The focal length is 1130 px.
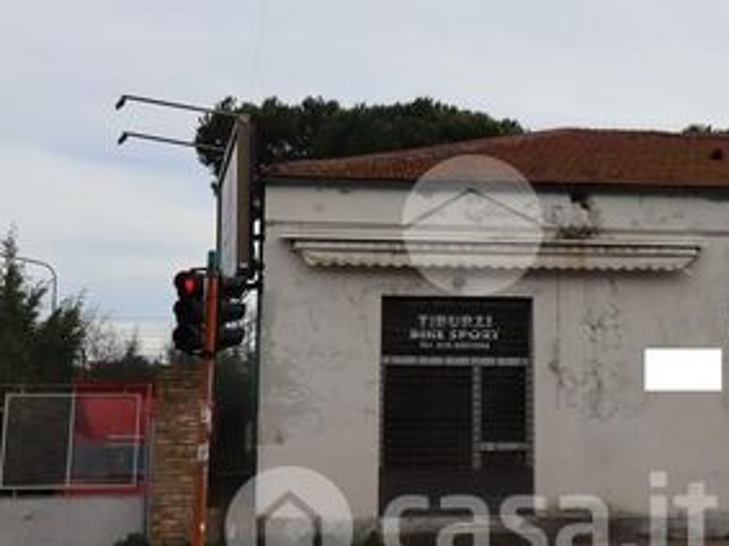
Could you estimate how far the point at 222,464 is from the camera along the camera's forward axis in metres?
19.5

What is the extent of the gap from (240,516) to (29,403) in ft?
10.3

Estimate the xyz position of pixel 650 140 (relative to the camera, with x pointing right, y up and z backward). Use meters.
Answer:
(5.27, 2.44, -20.43)

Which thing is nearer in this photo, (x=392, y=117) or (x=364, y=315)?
(x=364, y=315)

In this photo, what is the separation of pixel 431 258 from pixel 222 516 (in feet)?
14.9

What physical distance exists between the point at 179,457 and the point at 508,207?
5739mm

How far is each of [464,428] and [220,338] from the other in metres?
5.28

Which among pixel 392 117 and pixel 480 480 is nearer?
pixel 480 480

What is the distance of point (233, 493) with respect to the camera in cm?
1691

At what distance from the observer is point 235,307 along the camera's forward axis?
1225 cm

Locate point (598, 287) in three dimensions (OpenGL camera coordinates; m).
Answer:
(3.44, -0.21, -16.36)

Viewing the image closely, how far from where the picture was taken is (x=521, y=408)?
1625cm

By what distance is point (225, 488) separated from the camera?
57.2ft

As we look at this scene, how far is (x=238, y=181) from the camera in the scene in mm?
15982

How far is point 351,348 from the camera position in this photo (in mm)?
16000

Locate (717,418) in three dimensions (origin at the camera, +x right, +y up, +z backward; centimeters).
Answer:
(513, -212, -1615)

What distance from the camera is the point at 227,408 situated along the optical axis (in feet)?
70.4

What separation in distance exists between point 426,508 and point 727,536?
14.1 ft

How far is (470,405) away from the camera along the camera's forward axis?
639 inches

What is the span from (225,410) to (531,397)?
23.4 feet
